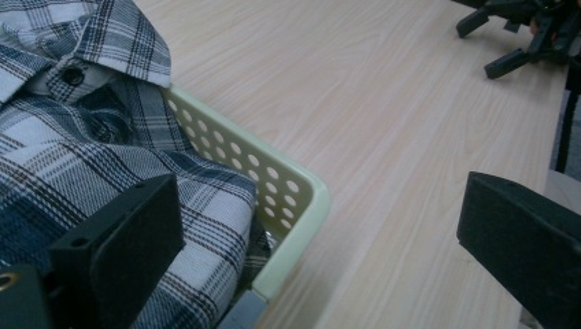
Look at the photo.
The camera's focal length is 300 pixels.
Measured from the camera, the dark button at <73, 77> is 7.2 inches away.
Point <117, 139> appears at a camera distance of 7.7 inches.
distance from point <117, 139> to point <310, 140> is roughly 6.5 inches
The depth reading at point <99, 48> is 7.2 inches.
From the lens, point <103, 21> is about 7.3 inches away.
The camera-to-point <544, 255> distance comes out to 2.5 inches.
